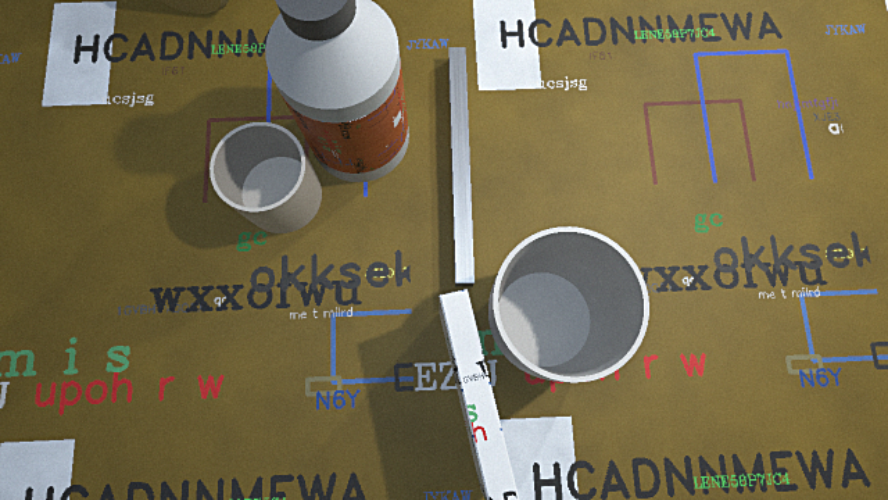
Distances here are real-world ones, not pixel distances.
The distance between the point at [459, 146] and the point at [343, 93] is 0.102 meters.
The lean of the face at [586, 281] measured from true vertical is 9°.
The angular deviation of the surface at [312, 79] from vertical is 32°.
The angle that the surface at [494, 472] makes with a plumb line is 90°.
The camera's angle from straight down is 13°.
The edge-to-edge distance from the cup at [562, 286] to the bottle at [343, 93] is 0.091 meters.
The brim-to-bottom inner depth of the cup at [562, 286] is 0.070 meters.
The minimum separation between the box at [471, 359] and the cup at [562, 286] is 0.008 meters.
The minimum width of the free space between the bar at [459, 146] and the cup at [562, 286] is 0.012 meters.
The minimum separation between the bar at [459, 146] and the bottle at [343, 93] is 0.025 meters.
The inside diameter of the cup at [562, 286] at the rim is 0.065 meters.
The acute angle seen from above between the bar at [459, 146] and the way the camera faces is 4°.
